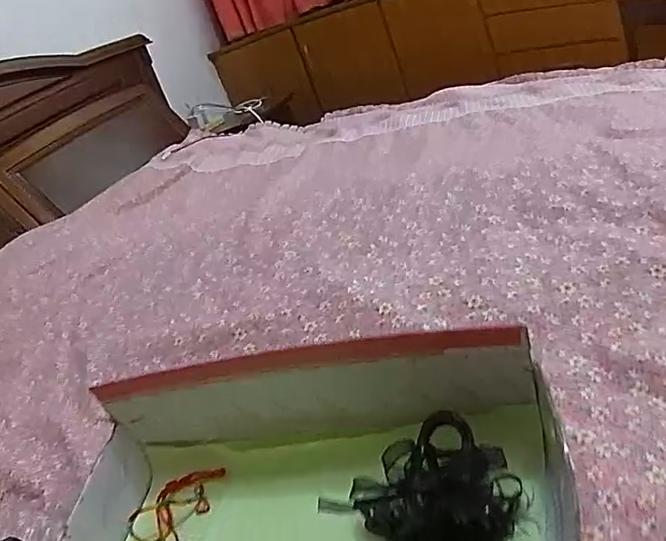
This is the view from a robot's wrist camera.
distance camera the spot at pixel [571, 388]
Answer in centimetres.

30.9 cm.

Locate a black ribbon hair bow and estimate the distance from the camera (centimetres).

[441, 508], 22.5 cm

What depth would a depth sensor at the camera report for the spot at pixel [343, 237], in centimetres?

56.7 cm.

